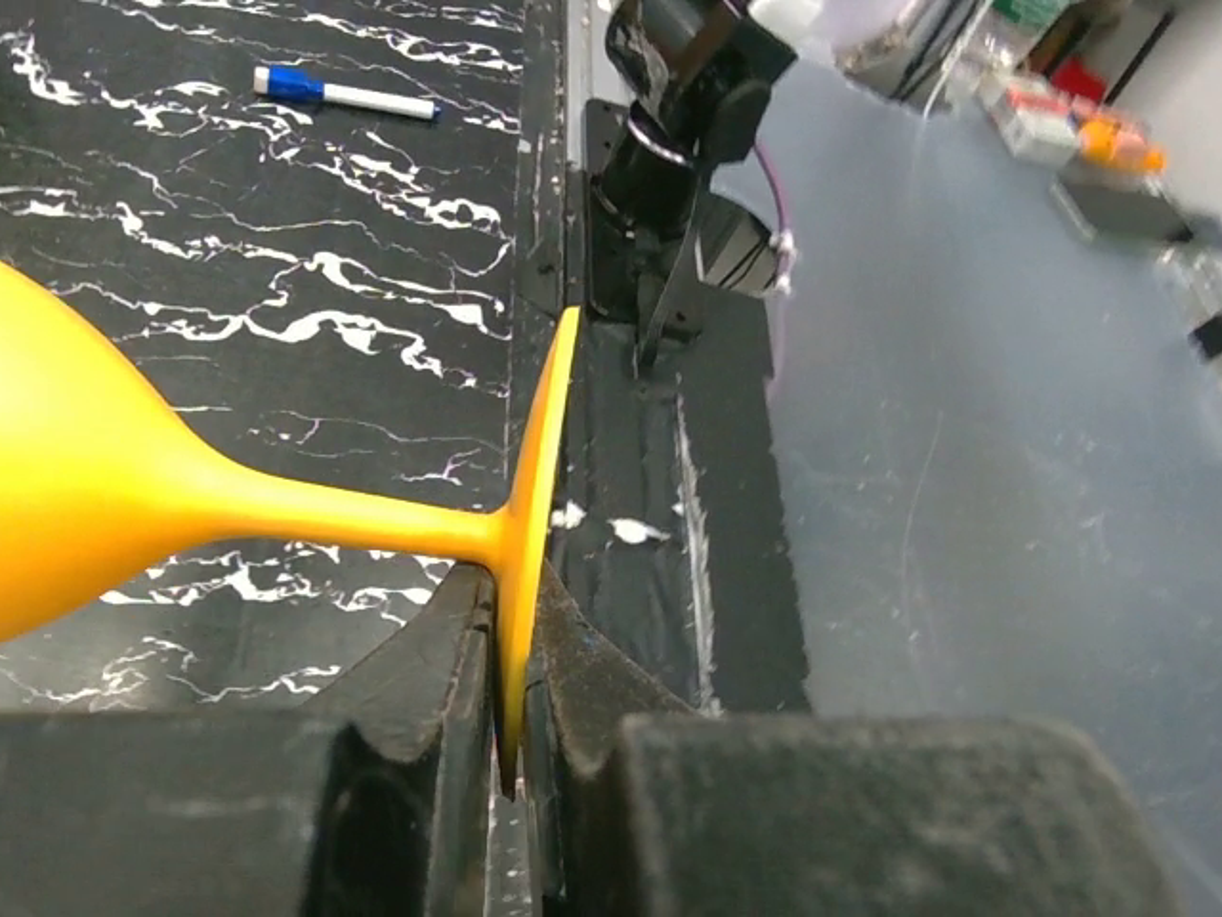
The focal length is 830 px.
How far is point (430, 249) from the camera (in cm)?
45.9
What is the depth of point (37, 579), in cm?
12.0
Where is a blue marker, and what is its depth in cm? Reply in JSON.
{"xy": [281, 85], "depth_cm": 48.5}
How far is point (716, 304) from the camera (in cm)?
49.9
